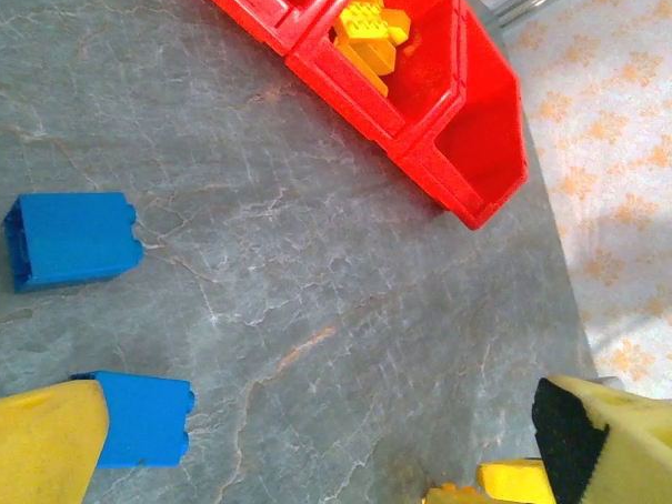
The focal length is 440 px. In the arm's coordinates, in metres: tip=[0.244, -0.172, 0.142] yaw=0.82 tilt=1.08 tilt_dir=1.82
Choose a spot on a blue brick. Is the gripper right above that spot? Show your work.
Blue brick: at (68, 238)
Where the gripper would land: (126, 406)
Offset right in the image ≈ -0.031 m
Offset up in the image ≈ 0.059 m
Image right, in the arm's axes = (cos(yaw), sin(yaw)) = (cos(0.82), sin(0.82)) = (0.682, 0.731)
Image up, in the arm's axes = (-sin(yaw), cos(yaw)) = (-0.731, 0.682)
Move = offset right × image right + offset up × image up = -0.031 × (0.682, 0.731) + 0.059 × (-0.731, 0.682) = (-0.064, 0.018) m
Target = tip + move = (0.244, -0.172) + (-0.064, 0.018) = (0.180, -0.154) m
Distance to move = √((-0.064)² + 0.018²) = 0.066 m
Lined up (within 0.02 m)? 0.066 ≥ 0.02, so no
